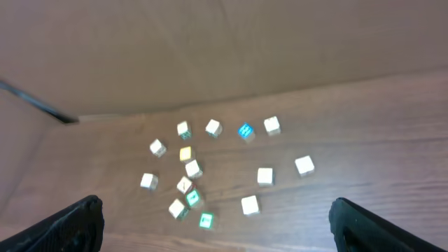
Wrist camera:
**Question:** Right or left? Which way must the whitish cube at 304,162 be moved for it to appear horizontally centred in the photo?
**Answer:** Left

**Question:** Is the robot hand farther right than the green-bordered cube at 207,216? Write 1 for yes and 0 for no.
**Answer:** 1

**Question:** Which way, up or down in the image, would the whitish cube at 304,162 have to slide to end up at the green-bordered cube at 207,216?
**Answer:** Down

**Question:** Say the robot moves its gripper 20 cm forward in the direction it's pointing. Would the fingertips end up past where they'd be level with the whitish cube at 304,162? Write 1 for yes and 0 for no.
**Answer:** 0

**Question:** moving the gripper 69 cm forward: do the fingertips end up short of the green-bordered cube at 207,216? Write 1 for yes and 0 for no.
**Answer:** 0

